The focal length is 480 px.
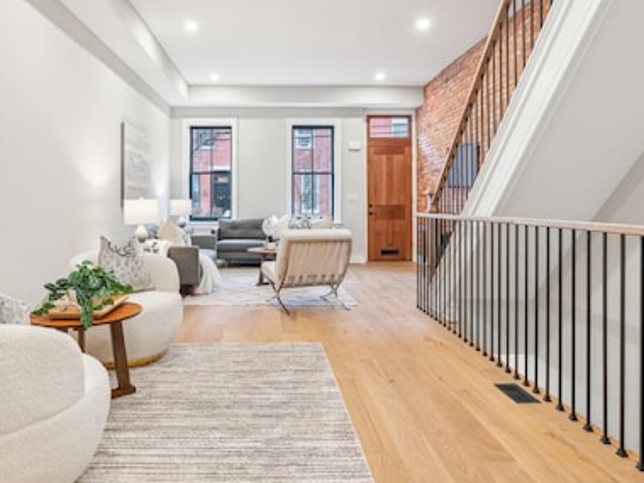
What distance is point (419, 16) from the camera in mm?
5039

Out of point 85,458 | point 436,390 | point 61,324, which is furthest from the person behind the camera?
point 436,390

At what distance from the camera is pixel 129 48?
4874mm

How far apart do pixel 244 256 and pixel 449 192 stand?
11.5 ft

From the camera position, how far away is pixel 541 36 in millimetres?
2802

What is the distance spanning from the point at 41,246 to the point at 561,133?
3.65m

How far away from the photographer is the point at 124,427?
2.23 metres

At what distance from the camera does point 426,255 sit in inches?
199

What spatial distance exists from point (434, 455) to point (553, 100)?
201cm

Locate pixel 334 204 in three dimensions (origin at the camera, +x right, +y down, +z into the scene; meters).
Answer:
(0.20, -0.69, 8.66)

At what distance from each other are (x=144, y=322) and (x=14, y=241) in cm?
106

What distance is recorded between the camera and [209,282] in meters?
5.57

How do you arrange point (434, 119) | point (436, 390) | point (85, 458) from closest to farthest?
point (85, 458) → point (436, 390) → point (434, 119)

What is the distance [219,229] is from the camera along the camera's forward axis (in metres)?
7.89

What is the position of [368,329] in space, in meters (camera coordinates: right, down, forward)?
(0.37, 0.71, 4.14)

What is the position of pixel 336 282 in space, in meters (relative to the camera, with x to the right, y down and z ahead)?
(0.13, 0.39, 4.94)

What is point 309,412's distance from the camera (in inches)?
97.8

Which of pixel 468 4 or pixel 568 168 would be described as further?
pixel 468 4

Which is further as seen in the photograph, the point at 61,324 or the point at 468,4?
the point at 468,4

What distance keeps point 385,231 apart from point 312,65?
132 inches

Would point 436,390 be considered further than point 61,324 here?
Yes

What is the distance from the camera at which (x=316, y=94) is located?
8146 millimetres

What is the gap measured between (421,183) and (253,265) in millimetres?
3204
